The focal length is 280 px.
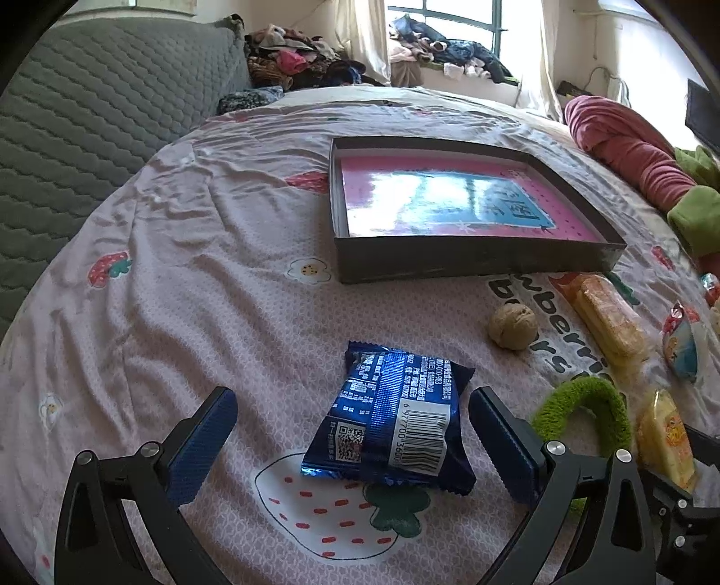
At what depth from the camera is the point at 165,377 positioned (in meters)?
0.128

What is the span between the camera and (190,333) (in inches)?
5.87

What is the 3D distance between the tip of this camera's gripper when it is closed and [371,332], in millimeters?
37

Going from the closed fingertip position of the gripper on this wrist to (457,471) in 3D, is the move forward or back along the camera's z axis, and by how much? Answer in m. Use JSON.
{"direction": "back", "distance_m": 0.040}

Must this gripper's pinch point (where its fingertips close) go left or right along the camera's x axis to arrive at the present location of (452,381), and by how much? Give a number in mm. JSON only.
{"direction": "right", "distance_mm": 43}

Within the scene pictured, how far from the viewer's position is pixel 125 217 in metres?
0.257

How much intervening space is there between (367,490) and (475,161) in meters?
0.404

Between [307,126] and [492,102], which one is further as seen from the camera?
[492,102]

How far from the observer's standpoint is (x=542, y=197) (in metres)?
0.276

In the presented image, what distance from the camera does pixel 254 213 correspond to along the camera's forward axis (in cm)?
24.5

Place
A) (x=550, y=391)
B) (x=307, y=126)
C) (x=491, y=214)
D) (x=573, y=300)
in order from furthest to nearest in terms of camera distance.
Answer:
(x=307, y=126) → (x=491, y=214) → (x=573, y=300) → (x=550, y=391)

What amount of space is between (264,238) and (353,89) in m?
1.315

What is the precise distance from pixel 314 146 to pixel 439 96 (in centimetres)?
106.0

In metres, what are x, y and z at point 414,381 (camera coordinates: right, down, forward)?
(0.026, 0.032, 0.117)

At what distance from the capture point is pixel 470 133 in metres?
0.413

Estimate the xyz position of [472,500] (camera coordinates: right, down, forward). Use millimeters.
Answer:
(51, 84, 93)

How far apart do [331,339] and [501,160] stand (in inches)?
14.64

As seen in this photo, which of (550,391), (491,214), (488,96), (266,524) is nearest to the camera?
(266,524)

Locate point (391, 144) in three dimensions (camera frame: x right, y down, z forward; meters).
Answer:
(0.047, -0.216, 0.318)

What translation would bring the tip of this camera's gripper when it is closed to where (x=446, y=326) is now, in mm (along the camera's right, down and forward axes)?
(56, -24, 33)

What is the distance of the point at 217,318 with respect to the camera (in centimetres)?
15.9

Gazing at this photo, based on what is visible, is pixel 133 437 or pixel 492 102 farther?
pixel 492 102

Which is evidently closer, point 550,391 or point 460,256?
point 550,391

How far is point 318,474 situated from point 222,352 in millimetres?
85

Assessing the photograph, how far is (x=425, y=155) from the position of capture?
32.7cm

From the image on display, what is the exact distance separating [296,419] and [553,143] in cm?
79.9

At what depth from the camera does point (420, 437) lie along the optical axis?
0.313ft
